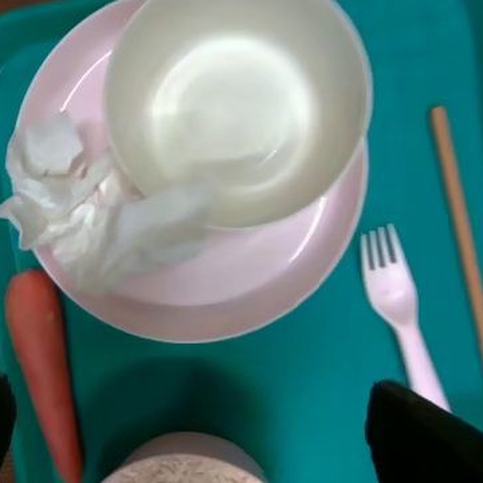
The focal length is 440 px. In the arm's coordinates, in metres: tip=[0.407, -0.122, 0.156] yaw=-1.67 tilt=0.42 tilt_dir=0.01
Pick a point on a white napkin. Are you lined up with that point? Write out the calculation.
White napkin: at (114, 234)
Spot straight below the gripper: (202, 291)
Offset right in the image: about -0.037 m
Offset up in the image: about 0.032 m
Image right, in the arm's axes = (cos(yaw), sin(yaw)) = (cos(-1.67), sin(-1.67)) = (-0.099, -0.995)
Image up, in the arm's axes = (-sin(yaw), cos(yaw)) = (0.995, -0.099)
Move = offset right * image right + offset up * image up = -0.037 * (-0.099, -0.995) + 0.032 * (0.995, -0.099) = (0.036, 0.034) m
Target = tip + move = (0.407, -0.122) + (0.036, 0.034) = (0.443, -0.088) m
Distance to move = sqrt(0.036^2 + 0.034^2) = 0.050 m
Lined up (within 0.02 m)? 0.050 >= 0.02, so no
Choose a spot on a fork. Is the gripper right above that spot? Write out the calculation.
Fork: at (388, 282)
Spot straight below the gripper: (202, 291)
Offset right in the image: about 0.103 m
Offset up in the image: about 0.006 m
Image right, in the arm's axes = (cos(yaw), sin(yaw)) = (cos(-1.67), sin(-1.67)) = (-0.099, -0.995)
Image up, in the arm's axes = (-sin(yaw), cos(yaw)) = (0.995, -0.099)
Move = offset right * image right + offset up * image up = 0.103 * (-0.099, -0.995) + 0.006 * (0.995, -0.099) = (-0.004, -0.103) m
Target = tip + move = (0.407, -0.122) + (-0.004, -0.103) = (0.403, -0.225) m
Distance to move = sqrt((-0.004)^2 + (-0.103)^2) = 0.103 m
Lined up (within 0.02 m)? 0.103 >= 0.02, so no
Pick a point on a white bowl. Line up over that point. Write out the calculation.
White bowl: at (239, 91)
Spot straight below the gripper: (202, 291)
Offset right in the image: about 0.019 m
Offset up in the image: about 0.109 m
Image right, in the arm's axes = (cos(yaw), sin(yaw)) = (cos(-1.67), sin(-1.67)) = (-0.099, -0.995)
Image up, in the arm's axes = (-sin(yaw), cos(yaw)) = (0.995, -0.099)
Move = offset right * image right + offset up * image up = 0.019 * (-0.099, -0.995) + 0.109 * (0.995, -0.099) = (0.107, -0.030) m
Target = tip + move = (0.407, -0.122) + (0.107, -0.030) = (0.514, -0.152) m
Distance to move = sqrt(0.107^2 + (-0.030)^2) = 0.111 m
Lined up before moving (within 0.02 m)? 0.111 >= 0.02, so no
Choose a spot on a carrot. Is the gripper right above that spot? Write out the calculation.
Carrot: at (34, 310)
Spot straight below the gripper: (202, 291)
Offset right in the image: about -0.090 m
Offset up in the image: about -0.010 m
Image right, in the arm's axes = (cos(yaw), sin(yaw)) = (cos(-1.67), sin(-1.67)) = (-0.099, -0.995)
Image up, in the arm's axes = (-sin(yaw), cos(yaw)) = (0.995, -0.099)
Move = offset right * image right + offset up * image up = -0.090 * (-0.099, -0.995) + (-0.010) * (0.995, -0.099) = (-0.001, 0.091) m
Target = tip + move = (0.407, -0.122) + (-0.001, 0.091) = (0.406, -0.031) m
Distance to move = sqrt((-0.001)^2 + 0.091^2) = 0.091 m
Lined up (within 0.02 m)? 0.091 >= 0.02, so no
